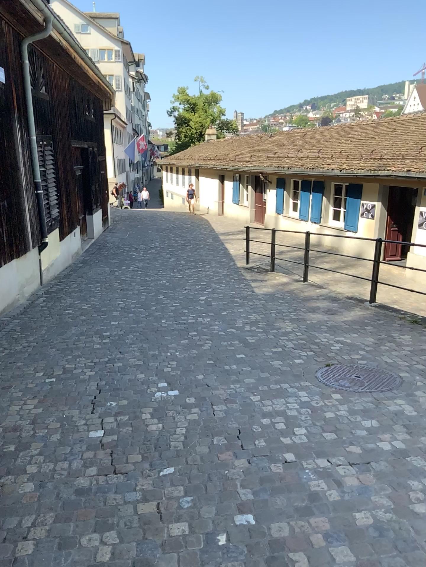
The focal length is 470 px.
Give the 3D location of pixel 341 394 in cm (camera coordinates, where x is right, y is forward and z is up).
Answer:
(103, 381, -91)

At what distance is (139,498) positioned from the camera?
2545 millimetres

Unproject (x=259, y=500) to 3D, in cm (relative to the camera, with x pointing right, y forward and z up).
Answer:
(24, 248, -115)

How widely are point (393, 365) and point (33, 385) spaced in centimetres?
327

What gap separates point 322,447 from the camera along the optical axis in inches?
118

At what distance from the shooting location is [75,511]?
8.03 ft

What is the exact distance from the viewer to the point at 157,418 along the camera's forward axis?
11.4 ft

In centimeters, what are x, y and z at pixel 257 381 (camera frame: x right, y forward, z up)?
(38, 414, -87)

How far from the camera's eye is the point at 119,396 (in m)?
3.89

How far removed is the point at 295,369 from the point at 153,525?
2350 millimetres

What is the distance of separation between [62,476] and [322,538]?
4.92ft

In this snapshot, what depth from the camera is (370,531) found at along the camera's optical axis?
2.23m

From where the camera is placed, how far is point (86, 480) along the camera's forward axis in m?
2.72

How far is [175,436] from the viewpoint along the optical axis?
3.21 meters

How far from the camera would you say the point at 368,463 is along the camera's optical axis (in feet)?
9.17
